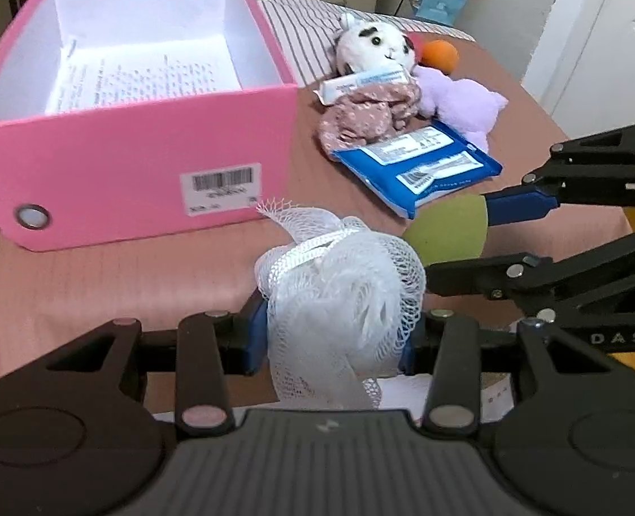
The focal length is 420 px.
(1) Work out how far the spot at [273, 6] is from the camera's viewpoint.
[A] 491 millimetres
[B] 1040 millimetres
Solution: A
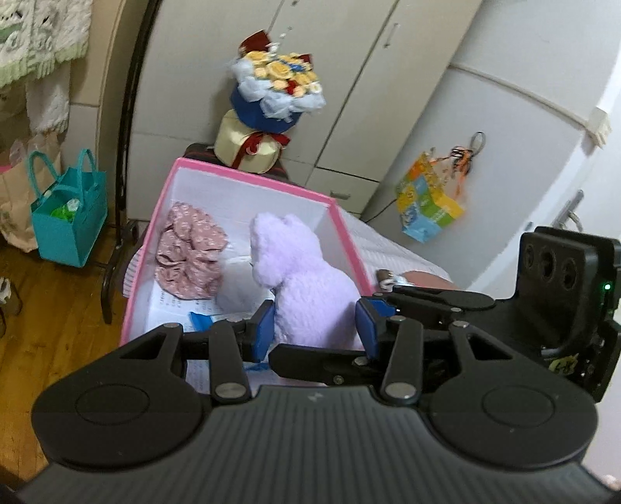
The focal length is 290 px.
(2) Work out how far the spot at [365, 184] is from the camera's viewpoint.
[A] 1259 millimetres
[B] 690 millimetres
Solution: A
